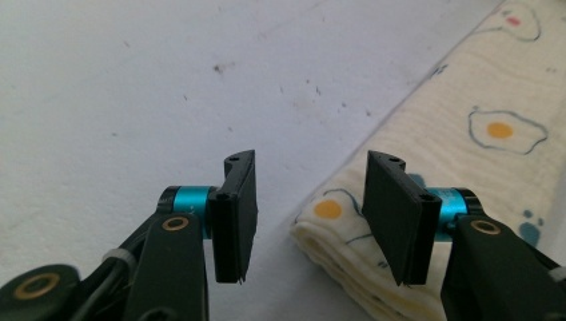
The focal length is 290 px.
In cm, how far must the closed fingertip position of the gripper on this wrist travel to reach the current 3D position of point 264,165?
2.8

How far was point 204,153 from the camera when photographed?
135 mm

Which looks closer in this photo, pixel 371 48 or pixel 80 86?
pixel 80 86

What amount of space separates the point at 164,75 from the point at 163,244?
0.123m

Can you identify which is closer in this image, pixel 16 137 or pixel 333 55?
pixel 16 137

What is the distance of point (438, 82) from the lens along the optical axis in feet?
0.520

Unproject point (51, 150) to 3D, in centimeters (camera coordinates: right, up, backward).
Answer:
(-10.3, 0.4, -12.8)

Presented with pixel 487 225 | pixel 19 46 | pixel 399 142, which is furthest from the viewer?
pixel 19 46

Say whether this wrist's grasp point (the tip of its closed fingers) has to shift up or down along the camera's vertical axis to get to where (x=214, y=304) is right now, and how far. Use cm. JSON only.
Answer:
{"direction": "down", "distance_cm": 4.4}

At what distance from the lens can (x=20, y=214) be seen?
0.368ft

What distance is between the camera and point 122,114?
142mm

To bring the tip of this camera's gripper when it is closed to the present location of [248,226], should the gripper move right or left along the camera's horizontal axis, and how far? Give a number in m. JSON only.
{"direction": "left", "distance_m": 0.020}

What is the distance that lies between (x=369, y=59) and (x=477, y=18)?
0.377 ft

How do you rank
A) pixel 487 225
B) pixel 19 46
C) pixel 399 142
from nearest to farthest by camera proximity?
pixel 487 225 < pixel 399 142 < pixel 19 46

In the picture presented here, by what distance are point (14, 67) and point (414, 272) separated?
0.676 feet

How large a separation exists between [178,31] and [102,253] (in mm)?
136

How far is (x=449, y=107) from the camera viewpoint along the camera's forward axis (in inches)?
5.82

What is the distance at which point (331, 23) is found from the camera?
0.199 metres

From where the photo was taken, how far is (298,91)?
161 mm

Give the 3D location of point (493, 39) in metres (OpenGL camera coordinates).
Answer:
(0.133, 0.076, -0.181)

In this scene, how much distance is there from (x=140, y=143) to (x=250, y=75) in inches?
2.73

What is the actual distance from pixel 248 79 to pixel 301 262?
0.335ft

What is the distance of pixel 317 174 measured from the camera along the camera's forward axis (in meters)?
0.133

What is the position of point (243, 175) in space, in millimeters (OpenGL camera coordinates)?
(-11, -5, -83)

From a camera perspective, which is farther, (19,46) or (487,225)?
(19,46)

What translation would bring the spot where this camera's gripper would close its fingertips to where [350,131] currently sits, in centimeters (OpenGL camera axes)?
(2.5, 2.1, -3.6)

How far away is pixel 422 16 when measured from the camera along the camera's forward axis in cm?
21.6
